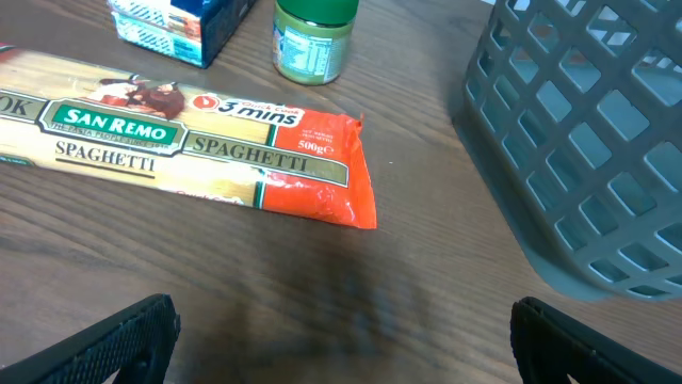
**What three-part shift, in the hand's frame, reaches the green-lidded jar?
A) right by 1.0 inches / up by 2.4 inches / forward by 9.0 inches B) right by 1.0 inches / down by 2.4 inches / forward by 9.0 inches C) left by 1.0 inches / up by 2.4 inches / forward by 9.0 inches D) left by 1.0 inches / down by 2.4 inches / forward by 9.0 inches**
C

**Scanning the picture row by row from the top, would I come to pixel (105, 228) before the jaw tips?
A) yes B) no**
A

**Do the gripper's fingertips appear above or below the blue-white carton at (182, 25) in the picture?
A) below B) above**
A

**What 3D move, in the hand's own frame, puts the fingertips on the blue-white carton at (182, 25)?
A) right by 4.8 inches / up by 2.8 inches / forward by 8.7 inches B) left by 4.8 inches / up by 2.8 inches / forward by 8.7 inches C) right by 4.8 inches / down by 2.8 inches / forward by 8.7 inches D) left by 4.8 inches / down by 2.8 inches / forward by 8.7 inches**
B

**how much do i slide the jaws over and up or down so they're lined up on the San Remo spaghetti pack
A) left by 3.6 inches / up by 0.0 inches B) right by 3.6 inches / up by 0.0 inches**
A

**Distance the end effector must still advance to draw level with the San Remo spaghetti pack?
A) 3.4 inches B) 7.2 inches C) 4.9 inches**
C

